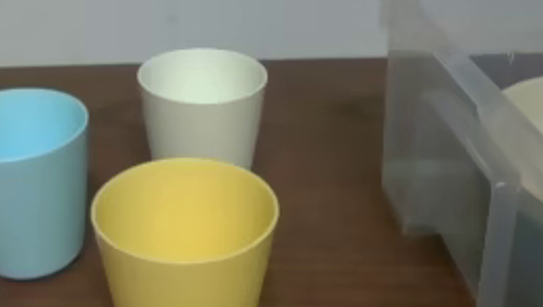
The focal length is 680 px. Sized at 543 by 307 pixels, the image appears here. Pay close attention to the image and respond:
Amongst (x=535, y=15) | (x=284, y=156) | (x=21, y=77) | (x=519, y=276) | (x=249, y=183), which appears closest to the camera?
(x=519, y=276)

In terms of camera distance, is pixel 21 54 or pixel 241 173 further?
pixel 21 54

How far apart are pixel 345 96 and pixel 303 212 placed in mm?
170

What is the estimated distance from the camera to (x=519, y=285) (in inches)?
10.22

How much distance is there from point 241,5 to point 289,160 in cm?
17.7

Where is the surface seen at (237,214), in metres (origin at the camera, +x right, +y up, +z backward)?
(-0.016, -0.028, -0.306)

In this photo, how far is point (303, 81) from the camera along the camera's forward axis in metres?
0.582

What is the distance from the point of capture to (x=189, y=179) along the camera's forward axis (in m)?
0.309

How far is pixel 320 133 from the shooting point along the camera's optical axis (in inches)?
19.95

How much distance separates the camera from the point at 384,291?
0.363 m

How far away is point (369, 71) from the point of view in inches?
24.03

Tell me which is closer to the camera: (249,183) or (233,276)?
(233,276)

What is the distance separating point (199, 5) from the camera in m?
0.577

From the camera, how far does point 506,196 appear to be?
0.832 ft

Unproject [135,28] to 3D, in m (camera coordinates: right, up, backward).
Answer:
(-0.119, 0.109, -0.578)

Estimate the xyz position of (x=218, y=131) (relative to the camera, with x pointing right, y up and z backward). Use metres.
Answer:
(-0.030, 0.012, -0.370)

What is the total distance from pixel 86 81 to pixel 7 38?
81 mm

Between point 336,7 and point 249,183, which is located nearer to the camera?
point 249,183

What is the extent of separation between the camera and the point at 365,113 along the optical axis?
541 millimetres

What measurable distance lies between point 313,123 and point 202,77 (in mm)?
134

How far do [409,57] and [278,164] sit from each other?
14.3 cm

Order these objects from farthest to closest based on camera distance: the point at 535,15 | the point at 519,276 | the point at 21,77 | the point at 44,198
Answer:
1. the point at 21,77
2. the point at 535,15
3. the point at 44,198
4. the point at 519,276
